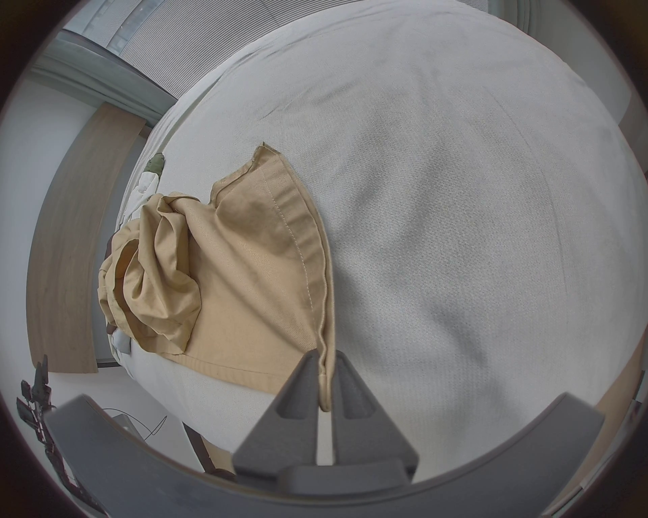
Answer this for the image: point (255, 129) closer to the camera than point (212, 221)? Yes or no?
No.
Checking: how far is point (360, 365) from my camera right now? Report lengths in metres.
0.107 m.
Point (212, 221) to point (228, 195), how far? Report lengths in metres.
0.032 m.
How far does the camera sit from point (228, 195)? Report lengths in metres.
0.132 m.
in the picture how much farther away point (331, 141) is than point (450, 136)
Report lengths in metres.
0.040 m.
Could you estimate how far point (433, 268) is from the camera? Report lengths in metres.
0.099 m.
